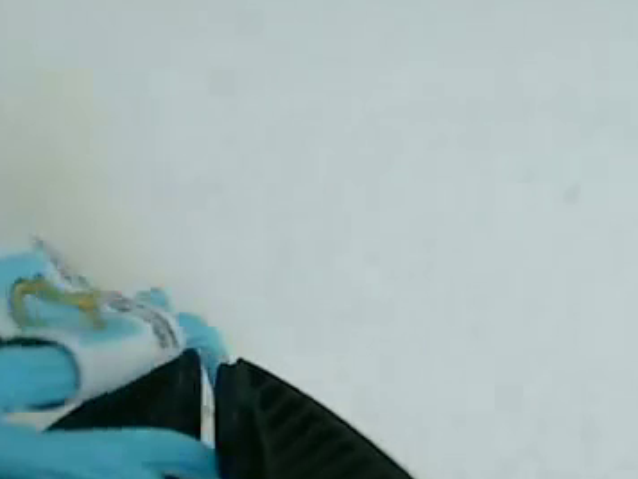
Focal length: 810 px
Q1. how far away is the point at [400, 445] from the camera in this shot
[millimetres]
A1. 189 millimetres from the camera.

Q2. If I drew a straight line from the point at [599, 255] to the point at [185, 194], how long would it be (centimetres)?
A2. 10.9 centimetres or so.

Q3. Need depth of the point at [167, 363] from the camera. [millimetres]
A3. 131 millimetres from the camera.

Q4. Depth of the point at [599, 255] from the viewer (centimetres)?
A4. Close to 21.1 centimetres.

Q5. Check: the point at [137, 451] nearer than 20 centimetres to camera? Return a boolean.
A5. True

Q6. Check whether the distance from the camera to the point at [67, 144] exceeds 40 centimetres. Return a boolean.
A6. False

